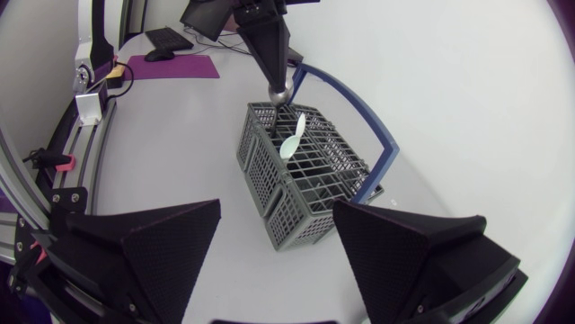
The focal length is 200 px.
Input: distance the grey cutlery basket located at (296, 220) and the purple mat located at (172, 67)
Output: The actual distance between the grey cutlery basket located at (296, 220) and the purple mat located at (172, 67) is close to 26.5 inches.
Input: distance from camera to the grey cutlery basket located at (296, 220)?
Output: The depth of the grey cutlery basket located at (296, 220) is 9.1 inches.
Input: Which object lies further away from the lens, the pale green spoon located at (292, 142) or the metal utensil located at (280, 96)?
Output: Of the pale green spoon located at (292, 142) and the metal utensil located at (280, 96), the more distant from the viewpoint is the pale green spoon.
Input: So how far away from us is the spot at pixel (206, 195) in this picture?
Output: The spot at pixel (206, 195) is at a depth of 12.4 inches.
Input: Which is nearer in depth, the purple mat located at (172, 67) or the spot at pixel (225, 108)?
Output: Depth-wise, of the purple mat located at (172, 67) and the spot at pixel (225, 108), the nearer is the spot at pixel (225, 108).
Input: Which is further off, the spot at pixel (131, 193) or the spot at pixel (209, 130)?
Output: Measured from the camera, the farther of the spot at pixel (131, 193) and the spot at pixel (209, 130) is the spot at pixel (209, 130).
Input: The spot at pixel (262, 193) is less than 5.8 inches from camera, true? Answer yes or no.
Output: No.
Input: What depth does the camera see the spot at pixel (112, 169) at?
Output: The range from the camera to the spot at pixel (112, 169) is 10.7 inches.
